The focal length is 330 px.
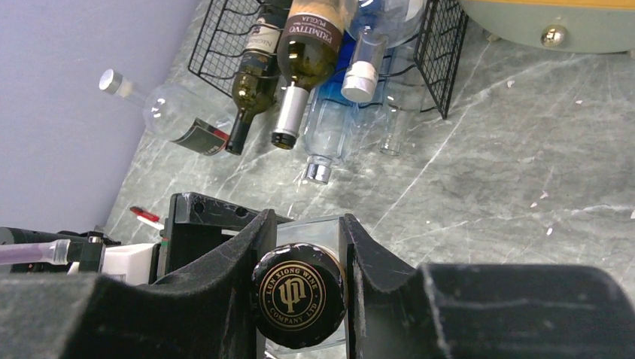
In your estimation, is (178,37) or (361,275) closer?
(361,275)

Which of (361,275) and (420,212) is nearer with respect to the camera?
(361,275)

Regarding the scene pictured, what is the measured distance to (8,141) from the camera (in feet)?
2.085

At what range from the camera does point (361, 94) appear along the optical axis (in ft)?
1.062

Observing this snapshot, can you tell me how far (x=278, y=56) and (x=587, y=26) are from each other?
0.325 meters

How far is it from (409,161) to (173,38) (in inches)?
28.47

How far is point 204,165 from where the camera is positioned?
26.08 inches

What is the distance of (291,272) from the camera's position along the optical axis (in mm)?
97

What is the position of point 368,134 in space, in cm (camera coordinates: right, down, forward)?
(7.7, -6.8, 49.2)

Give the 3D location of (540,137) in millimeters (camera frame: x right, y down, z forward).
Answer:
(262, -49, 375)

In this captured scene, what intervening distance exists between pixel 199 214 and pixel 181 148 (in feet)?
1.786

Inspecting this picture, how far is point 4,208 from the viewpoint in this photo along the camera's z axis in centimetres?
65.1

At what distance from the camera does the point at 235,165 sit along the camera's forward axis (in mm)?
617

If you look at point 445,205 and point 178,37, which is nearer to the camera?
point 445,205

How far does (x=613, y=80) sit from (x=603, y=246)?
185mm

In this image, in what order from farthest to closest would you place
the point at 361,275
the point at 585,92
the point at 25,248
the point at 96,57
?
the point at 96,57 > the point at 585,92 > the point at 25,248 > the point at 361,275

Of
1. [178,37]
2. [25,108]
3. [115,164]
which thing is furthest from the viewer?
[178,37]

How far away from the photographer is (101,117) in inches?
29.57

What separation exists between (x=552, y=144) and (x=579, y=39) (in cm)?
11.3

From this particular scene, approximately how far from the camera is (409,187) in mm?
439

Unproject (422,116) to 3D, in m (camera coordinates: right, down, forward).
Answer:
(0.147, -0.089, 0.455)

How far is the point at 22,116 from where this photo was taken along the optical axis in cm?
64.2

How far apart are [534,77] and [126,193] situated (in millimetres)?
835
